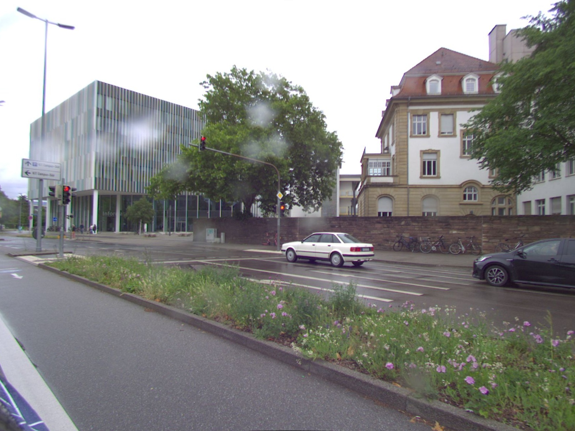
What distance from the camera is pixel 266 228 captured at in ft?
100

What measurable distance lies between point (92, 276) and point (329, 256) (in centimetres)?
863

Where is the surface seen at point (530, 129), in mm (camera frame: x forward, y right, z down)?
(17473, 11963, -4085)

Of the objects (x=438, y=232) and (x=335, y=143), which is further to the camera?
(x=335, y=143)

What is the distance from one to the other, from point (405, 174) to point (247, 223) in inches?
708

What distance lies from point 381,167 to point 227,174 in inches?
921

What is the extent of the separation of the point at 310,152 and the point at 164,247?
15.6 m

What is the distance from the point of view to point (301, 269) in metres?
15.9

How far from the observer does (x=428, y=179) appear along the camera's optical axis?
37881 mm

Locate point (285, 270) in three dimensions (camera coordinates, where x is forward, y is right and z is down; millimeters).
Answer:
(16489, -84, 2471)

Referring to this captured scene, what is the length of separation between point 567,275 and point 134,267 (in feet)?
40.1

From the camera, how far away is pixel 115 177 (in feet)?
228

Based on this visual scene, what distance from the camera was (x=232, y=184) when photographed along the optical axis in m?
27.8

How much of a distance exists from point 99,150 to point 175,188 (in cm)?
4704

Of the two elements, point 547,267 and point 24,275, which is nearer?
point 547,267

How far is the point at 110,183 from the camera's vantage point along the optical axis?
68.8 meters

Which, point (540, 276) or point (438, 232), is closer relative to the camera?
point (540, 276)

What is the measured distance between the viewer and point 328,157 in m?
30.8

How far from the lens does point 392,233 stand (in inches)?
933

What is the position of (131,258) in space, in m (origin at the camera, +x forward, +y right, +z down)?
(10.86, -4.70, 1.27)

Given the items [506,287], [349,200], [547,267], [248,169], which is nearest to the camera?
[547,267]

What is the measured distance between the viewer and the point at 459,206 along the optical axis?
37.2 m

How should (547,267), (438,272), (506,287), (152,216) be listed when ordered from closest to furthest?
1. (547,267)
2. (506,287)
3. (438,272)
4. (152,216)
